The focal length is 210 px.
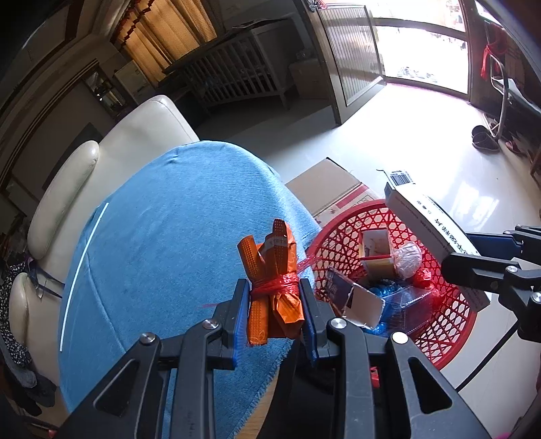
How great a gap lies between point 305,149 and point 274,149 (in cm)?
24.4

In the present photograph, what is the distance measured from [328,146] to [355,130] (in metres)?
0.25

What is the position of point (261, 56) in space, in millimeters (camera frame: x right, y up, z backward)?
(-76, 1433, -1250)

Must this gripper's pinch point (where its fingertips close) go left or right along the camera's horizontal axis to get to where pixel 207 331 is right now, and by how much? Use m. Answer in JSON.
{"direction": "left", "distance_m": 0.025}

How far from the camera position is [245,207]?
278mm

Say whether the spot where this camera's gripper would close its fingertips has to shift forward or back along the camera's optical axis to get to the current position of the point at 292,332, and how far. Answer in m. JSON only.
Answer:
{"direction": "back", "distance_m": 0.040}

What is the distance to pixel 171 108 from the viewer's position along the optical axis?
2.311 ft

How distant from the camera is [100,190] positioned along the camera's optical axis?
58.3 cm

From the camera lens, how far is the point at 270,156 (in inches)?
53.21

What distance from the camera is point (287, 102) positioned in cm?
162.0

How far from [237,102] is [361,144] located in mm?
1717

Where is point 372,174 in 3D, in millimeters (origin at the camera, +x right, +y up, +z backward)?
(535, 303, -967)

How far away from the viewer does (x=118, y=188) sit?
0.61 m

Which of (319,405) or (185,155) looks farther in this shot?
(185,155)

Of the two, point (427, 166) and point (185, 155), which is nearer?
point (185, 155)

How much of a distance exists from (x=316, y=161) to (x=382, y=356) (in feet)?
4.00

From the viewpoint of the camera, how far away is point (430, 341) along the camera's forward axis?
18.9cm

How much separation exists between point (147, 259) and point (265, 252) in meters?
0.28

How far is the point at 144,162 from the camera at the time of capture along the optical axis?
2.221ft

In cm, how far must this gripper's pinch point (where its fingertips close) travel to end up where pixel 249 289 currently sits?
2.0

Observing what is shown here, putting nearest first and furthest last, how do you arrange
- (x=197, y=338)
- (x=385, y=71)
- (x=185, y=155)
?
(x=197, y=338)
(x=185, y=155)
(x=385, y=71)

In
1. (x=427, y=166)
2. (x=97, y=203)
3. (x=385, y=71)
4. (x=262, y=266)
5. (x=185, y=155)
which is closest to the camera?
(x=262, y=266)

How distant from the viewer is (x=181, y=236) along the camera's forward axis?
0.30 meters

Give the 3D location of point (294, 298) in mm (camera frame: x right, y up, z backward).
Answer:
(12, -34, -101)

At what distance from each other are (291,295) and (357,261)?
27.9cm

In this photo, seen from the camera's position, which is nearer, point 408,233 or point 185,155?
point 408,233

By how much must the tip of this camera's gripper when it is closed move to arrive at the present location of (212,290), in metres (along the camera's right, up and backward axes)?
(-0.066, -0.033, -0.097)
